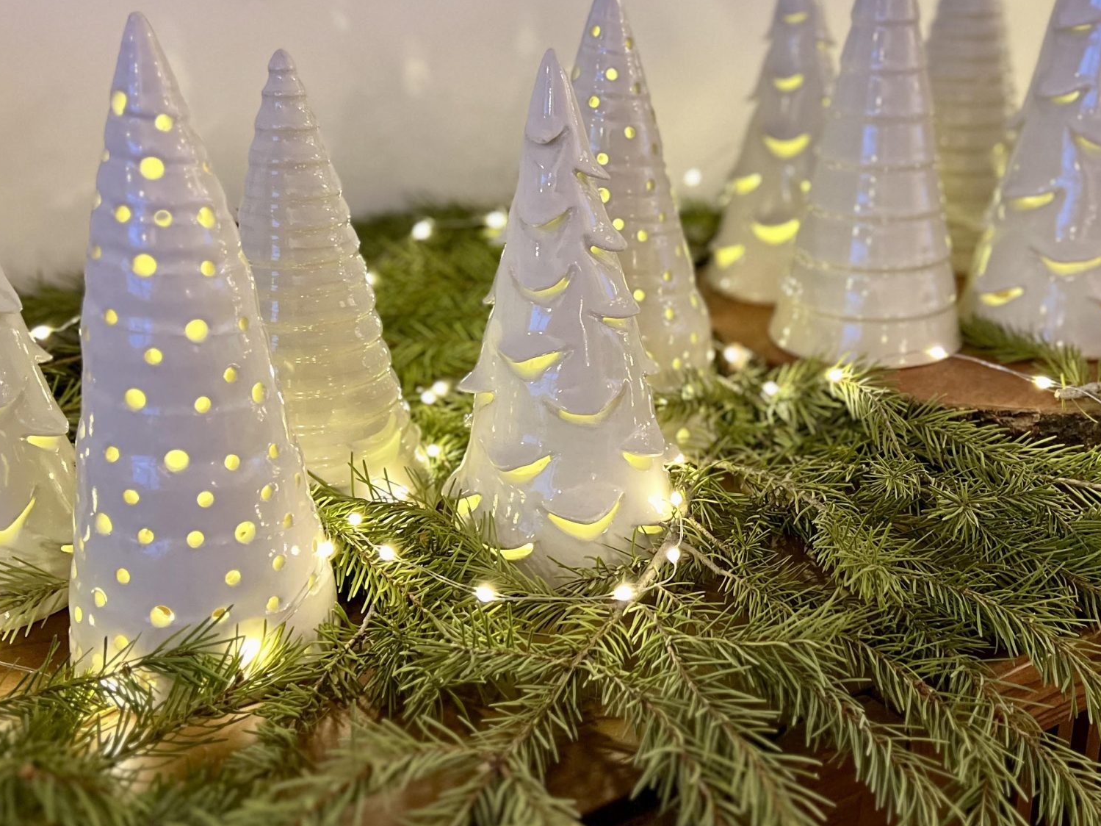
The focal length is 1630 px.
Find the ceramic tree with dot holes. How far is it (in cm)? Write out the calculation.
Position in the image: (178, 404)
Edges: (138, 15), (217, 636)
Span in pixels = sqrt((217 - 138)^2 + (636 - 15)^2) = 626 px
Real span: about 21.3 cm
Depth = focal length * real span / span in pixels = 1630 * 21.3 / 626 = 55.5 cm
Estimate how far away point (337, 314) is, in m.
0.647
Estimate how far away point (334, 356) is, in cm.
65.0
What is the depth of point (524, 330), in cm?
61.3
